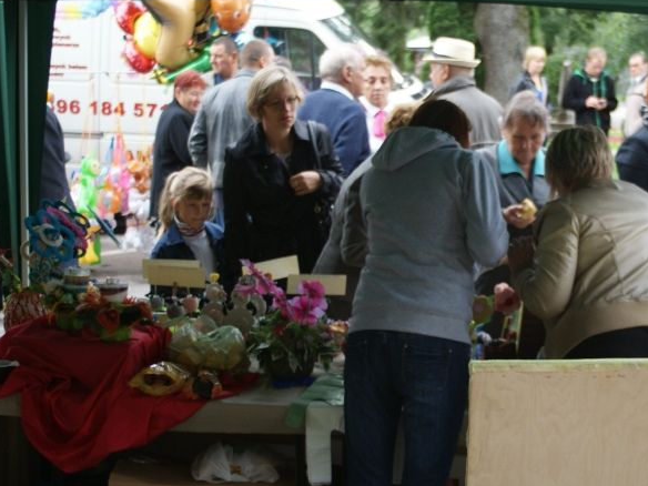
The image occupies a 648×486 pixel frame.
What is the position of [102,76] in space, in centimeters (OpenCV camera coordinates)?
(-162, -123, 907)

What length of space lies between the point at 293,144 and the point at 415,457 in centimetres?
210

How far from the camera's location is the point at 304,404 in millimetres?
3473

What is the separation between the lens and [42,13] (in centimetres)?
488

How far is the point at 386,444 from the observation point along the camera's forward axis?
334 centimetres

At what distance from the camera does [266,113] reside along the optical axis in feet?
16.5

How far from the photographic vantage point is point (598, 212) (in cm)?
338

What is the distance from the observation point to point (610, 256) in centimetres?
336

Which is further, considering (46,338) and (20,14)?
(20,14)

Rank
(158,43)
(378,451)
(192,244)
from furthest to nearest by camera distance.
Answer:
(158,43) > (192,244) > (378,451)

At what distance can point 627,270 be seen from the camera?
3.37m

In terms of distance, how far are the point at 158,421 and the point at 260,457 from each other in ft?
1.07

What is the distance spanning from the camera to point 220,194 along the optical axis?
6.18 meters

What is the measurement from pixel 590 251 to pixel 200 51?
5.88m

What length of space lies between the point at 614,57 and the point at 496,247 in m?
14.4

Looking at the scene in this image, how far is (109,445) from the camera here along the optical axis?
3.52m

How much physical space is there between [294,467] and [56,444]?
69 centimetres

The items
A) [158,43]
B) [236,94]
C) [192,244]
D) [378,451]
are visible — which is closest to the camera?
[378,451]

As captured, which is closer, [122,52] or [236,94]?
[236,94]

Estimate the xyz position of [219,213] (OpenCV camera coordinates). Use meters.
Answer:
(-0.53, -0.15, 6.30)

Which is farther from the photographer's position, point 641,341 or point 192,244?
point 192,244

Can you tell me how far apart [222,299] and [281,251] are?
1.12m

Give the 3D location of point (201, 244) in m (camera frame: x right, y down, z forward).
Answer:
(-0.48, 0.01, 4.81)
